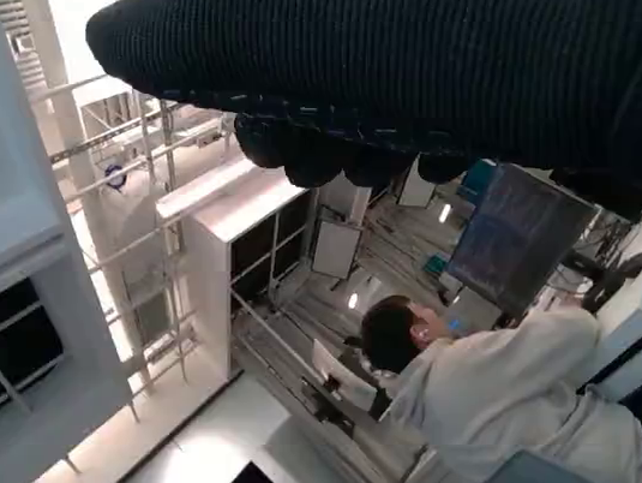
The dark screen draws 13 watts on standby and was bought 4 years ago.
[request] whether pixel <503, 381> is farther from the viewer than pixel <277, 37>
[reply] Yes.
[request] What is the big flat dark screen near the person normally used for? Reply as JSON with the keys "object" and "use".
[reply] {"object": "screen", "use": "displaying images and information"}
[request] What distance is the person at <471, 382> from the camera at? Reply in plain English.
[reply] It's 103.7 cm away.
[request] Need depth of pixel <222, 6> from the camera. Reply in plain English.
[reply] It's roughly 7.2 cm from the lens.
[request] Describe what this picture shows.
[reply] A tilted view of a bright indoor workspace shows a person in a pale top near a dark screen, with white metal frames on the left and a black ribbed fabric shape across the top.
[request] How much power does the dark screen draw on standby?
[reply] The dark screen draws 13 watts on standby.
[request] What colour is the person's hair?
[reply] The person's hair is black.
